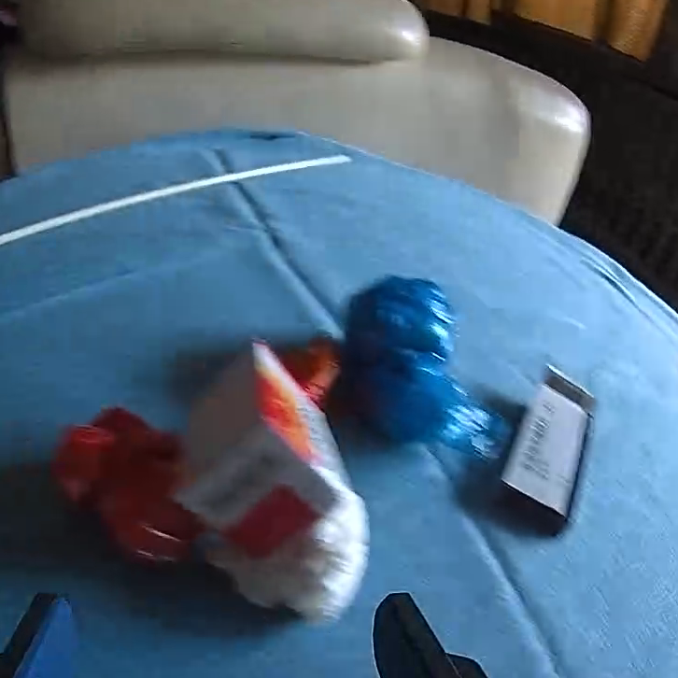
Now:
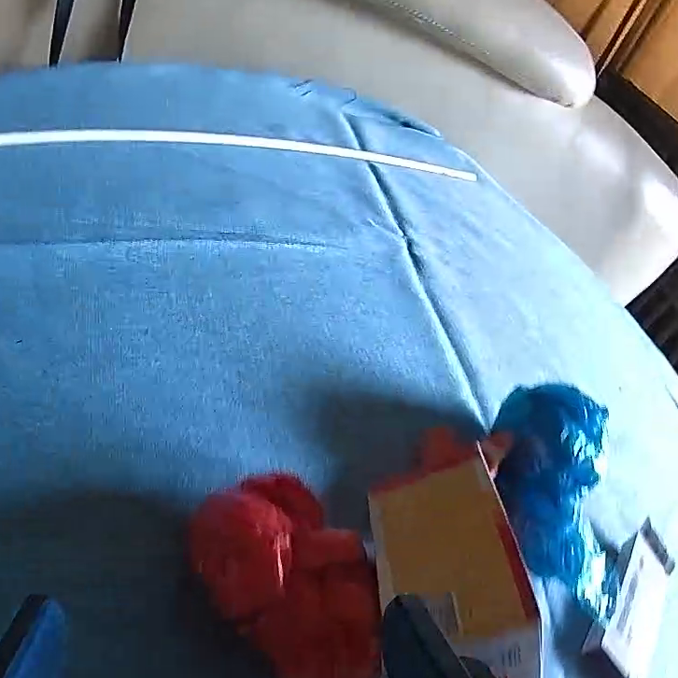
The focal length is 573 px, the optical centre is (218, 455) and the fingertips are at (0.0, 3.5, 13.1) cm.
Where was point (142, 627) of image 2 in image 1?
[70, 562]
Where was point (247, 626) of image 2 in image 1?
[120, 532]
